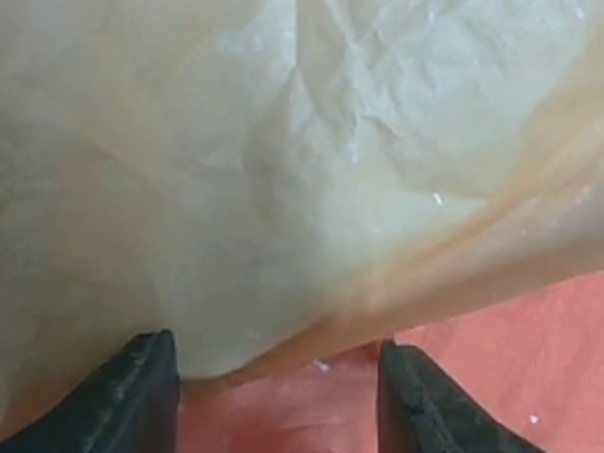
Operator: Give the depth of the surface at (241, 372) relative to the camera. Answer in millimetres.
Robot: 145 mm.
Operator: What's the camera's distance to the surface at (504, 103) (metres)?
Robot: 0.148 m.
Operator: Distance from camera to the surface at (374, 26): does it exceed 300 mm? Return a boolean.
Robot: False
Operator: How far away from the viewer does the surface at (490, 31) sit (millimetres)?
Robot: 142 mm.
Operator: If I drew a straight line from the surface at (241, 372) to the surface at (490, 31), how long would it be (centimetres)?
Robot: 6.0 cm.
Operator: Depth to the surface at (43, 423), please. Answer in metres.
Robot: 0.108 m.
